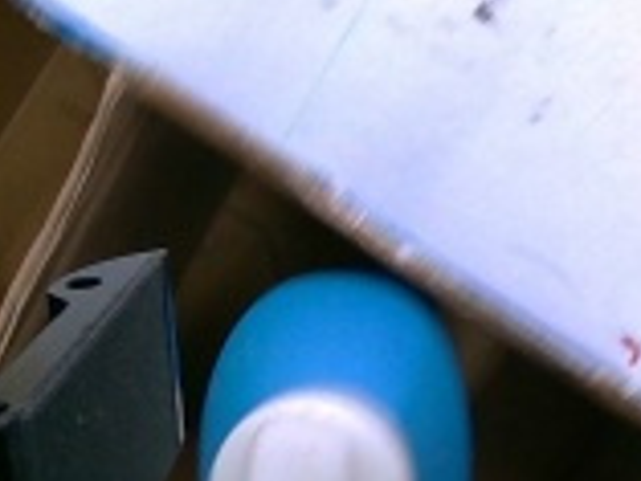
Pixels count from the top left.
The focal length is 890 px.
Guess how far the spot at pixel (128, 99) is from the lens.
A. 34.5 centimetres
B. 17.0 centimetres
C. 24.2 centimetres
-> B. 17.0 centimetres
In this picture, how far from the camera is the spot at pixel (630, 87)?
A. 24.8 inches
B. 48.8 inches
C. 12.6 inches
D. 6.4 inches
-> C. 12.6 inches
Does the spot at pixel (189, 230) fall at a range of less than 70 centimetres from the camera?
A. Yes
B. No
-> A. Yes
